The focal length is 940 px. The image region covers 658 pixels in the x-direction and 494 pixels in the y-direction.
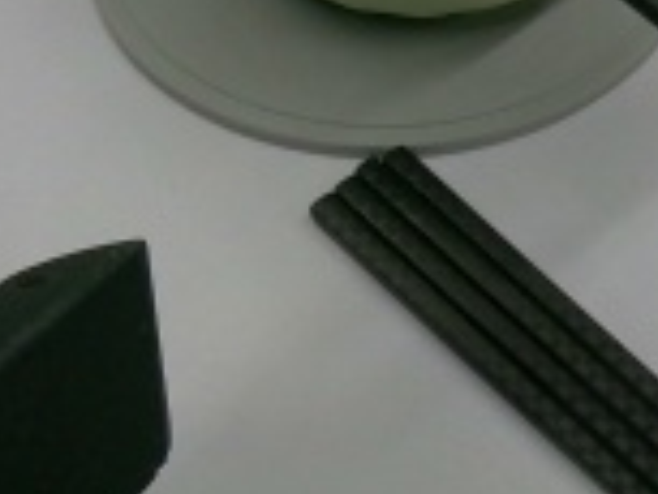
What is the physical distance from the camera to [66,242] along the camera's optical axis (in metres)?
0.213

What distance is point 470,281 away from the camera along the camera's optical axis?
0.190 metres

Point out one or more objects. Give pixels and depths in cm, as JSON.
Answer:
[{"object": "grey mat", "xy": [199, 19], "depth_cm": 23.3}]

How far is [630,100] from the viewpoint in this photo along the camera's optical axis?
0.211 metres

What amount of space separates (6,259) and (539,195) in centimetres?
11.3

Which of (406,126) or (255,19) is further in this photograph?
(255,19)

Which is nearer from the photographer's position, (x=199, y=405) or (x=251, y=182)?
(x=199, y=405)

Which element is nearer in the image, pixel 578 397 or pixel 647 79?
pixel 578 397

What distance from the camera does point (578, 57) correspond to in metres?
0.214

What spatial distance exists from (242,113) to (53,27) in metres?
0.058

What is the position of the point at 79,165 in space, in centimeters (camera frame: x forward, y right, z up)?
(22.3, -5.3, 1.8)

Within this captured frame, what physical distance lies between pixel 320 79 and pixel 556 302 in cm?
7.8

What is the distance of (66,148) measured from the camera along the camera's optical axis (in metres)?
0.226

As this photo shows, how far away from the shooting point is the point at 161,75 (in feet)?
0.746

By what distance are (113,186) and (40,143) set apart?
0.022m

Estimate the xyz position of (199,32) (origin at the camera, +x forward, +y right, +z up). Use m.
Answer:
(0.231, -0.029, 0.051)

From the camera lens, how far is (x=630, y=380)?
0.174m

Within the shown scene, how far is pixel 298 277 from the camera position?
0.201 meters
